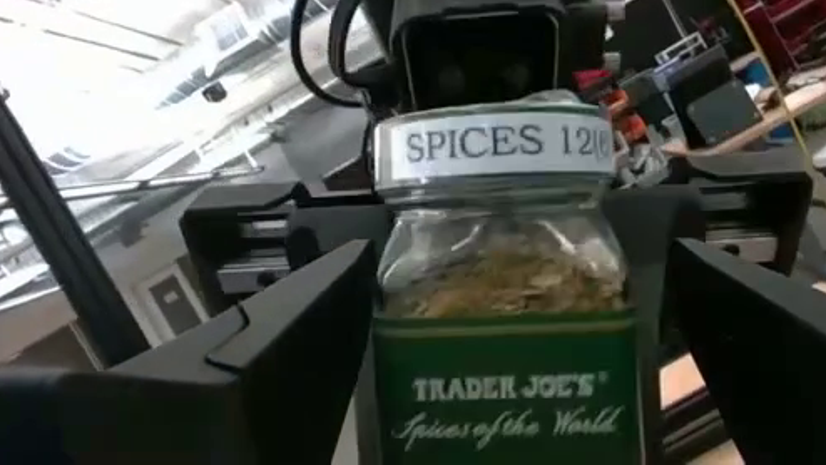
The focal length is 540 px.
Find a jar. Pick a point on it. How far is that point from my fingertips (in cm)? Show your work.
Where the fingertips would meet: pixel (520, 260), depth ≈ 10.9 cm
Jar: pixel (504, 328), depth ≈ 8.9 cm
Forward = object depth - fingertip depth = 8.9 - 10.9 = -2.0 cm
Right of the fingertips ≈ -0.5 cm
Down from the fingertips ≈ 0.8 cm
Distance = √(forward² + right² + down²) = √((-2.0)² + (-0.5)² + 0.8²) = 2.2 cm
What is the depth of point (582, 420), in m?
0.09
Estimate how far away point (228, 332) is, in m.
0.07
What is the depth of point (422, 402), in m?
0.09
